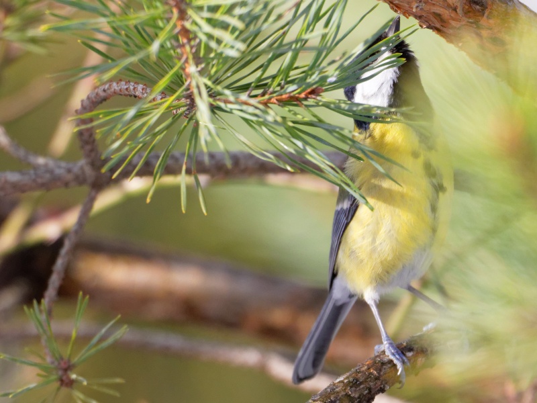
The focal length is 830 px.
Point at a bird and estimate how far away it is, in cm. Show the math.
Pixel: (394, 204)
Opposite edges: (316, 373), (399, 19)
Apparent span = √((399 − 316)² + (373 − 19)²) = 364 px
Actual span ≈ 13.5 cm
Depth = focal length × actual span ÷ apparent span = 830 × 13.5 ÷ 364 = 30.8 cm
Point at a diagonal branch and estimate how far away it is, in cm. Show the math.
Pixel: (68, 250)
Opposite edges: (47, 311), (94, 187)
Apparent span = √((94 − 47)² + (311 − 187)²) = 133 px
Actual span ≈ 4.3 cm
Depth = focal length × actual span ÷ apparent span = 830 × 4.3 ÷ 133 = 26.8 cm
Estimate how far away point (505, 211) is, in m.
0.221
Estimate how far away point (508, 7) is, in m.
0.228
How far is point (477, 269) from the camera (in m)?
0.234
